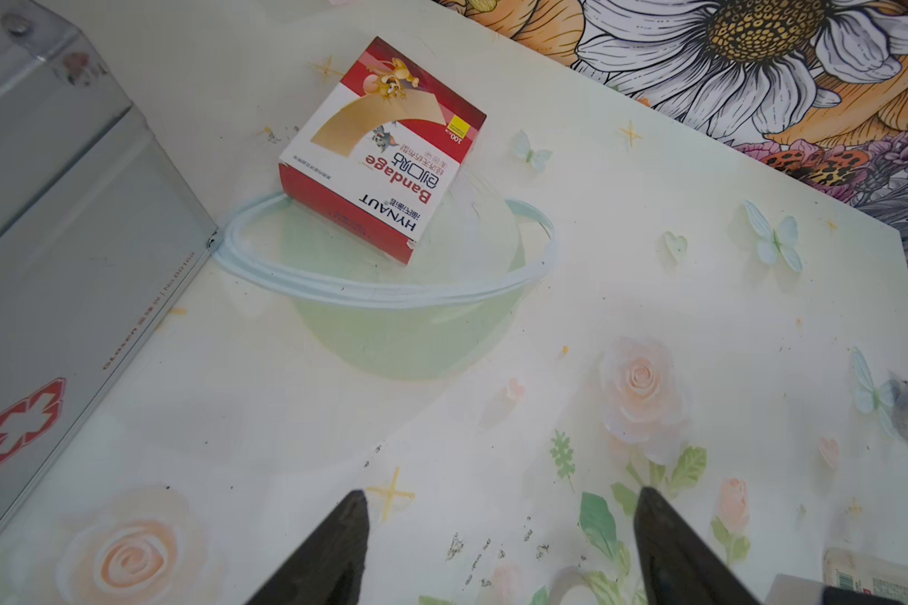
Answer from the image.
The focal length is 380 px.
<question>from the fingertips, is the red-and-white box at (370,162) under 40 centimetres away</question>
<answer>yes</answer>
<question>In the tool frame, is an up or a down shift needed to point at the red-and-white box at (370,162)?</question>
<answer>up</answer>
